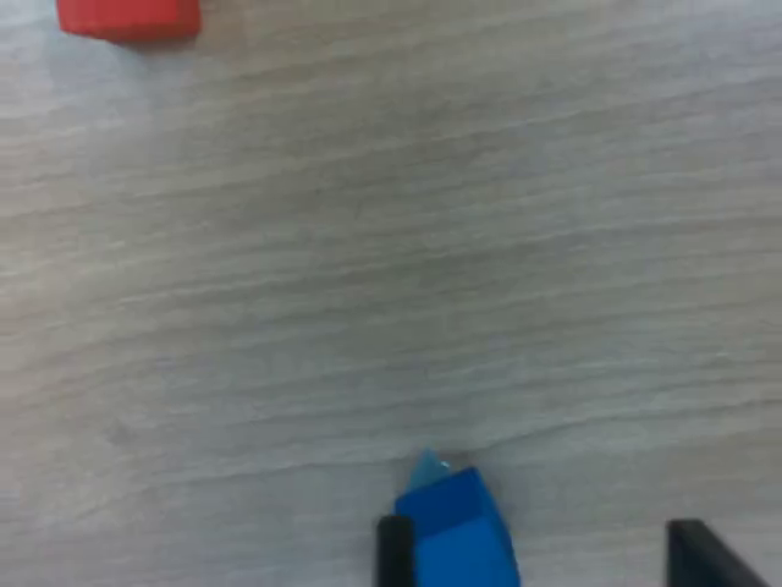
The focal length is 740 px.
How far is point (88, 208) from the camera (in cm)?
19.6
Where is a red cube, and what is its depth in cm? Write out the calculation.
Pixel: (120, 21)
Edges: (60, 20), (200, 20)
Apparent size = 200 - 60 = 140 px
Physical size ≈ 3.1 cm
Depth = focal length × physical size / apparent size = 740 × 3.1 / 140 = 16.4 cm
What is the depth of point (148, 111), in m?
0.189
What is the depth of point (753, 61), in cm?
18.3
